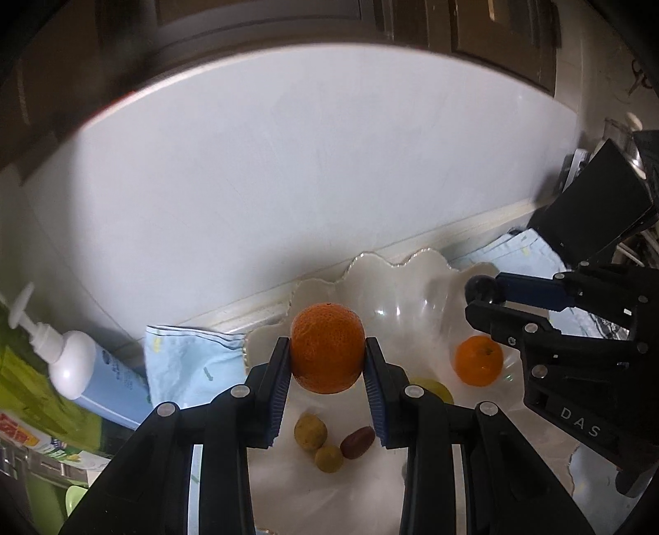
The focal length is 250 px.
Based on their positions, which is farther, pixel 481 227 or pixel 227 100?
pixel 481 227

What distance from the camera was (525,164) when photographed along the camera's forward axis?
255 mm

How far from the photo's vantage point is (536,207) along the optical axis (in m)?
0.33

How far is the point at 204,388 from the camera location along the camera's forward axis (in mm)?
212

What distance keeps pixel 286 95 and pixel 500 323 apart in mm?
177

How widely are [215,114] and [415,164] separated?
0.536 ft

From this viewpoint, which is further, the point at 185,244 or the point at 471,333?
the point at 471,333

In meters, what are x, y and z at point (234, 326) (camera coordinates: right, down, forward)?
(-0.086, 0.044, 0.224)

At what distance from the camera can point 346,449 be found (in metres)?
0.16

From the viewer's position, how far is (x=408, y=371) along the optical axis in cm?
21.3

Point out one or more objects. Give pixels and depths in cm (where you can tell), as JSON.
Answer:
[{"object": "black box", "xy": [593, 210]}, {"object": "large orange", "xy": [327, 348], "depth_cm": 10.2}, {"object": "small orange", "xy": [478, 360], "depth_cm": 17.7}, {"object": "yellow-green fruit", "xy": [432, 389]}, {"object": "white scalloped bowl", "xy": [395, 284], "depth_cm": 23.1}, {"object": "white pump bottle", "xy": [82, 371]}]

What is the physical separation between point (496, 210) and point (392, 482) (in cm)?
35.4

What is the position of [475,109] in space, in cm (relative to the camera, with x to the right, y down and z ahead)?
(14.2, -16.3, 16.9)

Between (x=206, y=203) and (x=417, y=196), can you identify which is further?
(x=417, y=196)

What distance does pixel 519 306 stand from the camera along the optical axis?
0.448 feet

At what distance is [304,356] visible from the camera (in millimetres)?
103

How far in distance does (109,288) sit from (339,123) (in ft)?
0.70

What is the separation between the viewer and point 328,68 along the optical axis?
0.12 meters
